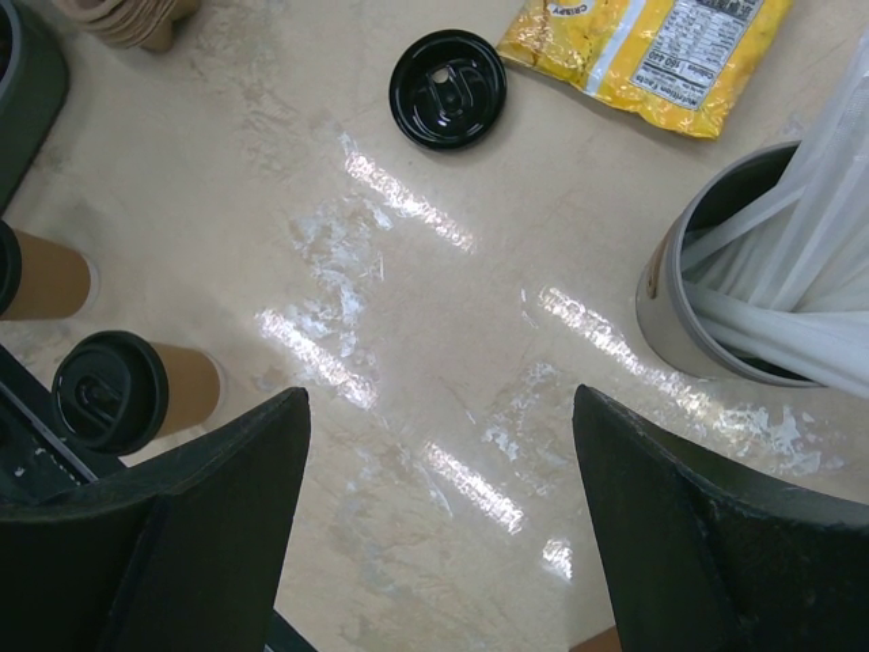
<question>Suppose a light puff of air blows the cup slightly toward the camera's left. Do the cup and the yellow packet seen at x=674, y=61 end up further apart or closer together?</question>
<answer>further apart</answer>
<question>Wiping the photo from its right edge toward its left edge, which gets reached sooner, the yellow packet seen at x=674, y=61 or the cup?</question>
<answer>the yellow packet</answer>
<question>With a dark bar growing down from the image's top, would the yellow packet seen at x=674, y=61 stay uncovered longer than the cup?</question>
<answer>no</answer>
